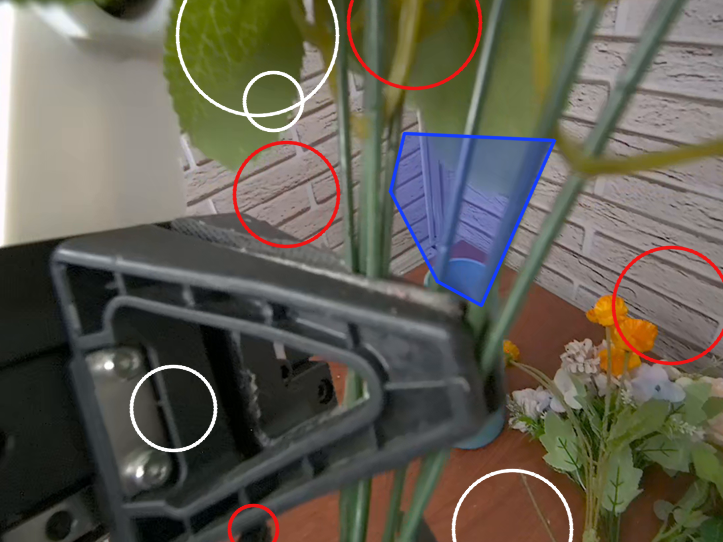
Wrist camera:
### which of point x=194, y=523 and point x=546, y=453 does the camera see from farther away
point x=546, y=453

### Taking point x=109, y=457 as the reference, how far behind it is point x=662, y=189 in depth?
40.8 centimetres

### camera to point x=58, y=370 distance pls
9.7 centimetres

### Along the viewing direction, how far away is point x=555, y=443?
47.2 centimetres

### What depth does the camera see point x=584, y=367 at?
48.0 centimetres

